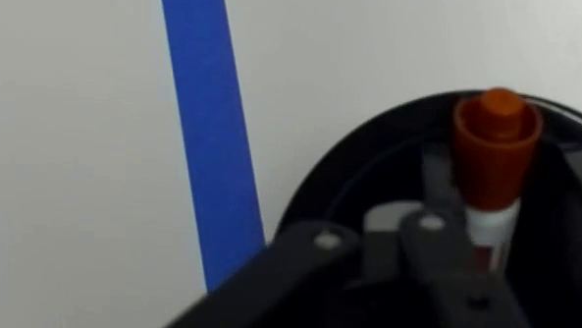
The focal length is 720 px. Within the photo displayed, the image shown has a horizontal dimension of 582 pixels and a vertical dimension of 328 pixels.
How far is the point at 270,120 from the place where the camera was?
0.27m

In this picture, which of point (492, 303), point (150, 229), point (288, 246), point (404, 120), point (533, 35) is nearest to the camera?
point (492, 303)

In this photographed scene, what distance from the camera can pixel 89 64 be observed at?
284 millimetres

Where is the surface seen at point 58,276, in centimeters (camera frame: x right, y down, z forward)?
(-8.6, 4.1, 28.2)

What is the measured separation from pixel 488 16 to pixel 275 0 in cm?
8.1

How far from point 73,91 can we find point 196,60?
0.05 m

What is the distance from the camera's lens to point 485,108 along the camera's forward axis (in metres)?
0.15

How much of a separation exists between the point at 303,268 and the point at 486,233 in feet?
0.21

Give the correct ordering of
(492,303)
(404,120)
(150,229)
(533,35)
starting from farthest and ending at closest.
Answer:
(150,229)
(533,35)
(404,120)
(492,303)

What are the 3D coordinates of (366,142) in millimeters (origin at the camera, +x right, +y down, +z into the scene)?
(19, -5, 176)

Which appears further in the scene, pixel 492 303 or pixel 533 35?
pixel 533 35

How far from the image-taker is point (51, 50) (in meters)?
0.29

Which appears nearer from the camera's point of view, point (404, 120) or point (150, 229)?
point (404, 120)

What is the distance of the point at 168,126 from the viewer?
278 mm

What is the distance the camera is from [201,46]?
10.90 inches

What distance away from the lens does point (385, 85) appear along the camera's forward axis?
0.870 feet

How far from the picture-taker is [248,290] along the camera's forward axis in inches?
4.31

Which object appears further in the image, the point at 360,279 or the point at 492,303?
the point at 360,279

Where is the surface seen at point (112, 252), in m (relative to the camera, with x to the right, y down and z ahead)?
(-0.066, 0.033, 0.279)

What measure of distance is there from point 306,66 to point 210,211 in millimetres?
65

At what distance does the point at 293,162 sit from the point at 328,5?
61 mm

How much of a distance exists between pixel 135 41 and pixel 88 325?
10.7 cm

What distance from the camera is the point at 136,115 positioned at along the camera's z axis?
11.02 inches
